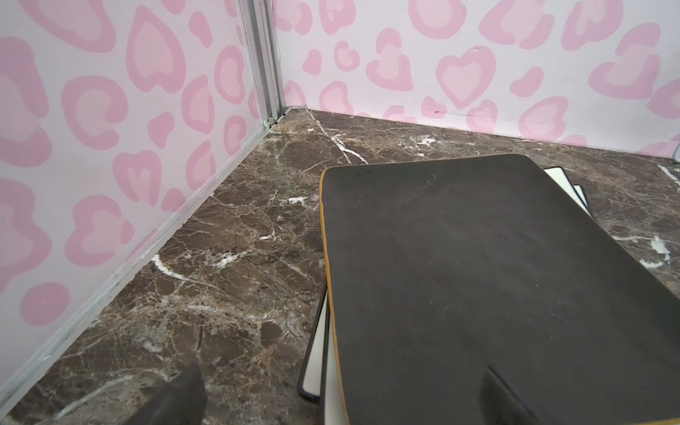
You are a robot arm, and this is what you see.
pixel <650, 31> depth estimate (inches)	13
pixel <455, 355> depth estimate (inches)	6
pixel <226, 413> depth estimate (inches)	7
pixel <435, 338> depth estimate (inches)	6
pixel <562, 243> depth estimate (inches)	8
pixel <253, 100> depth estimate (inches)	18
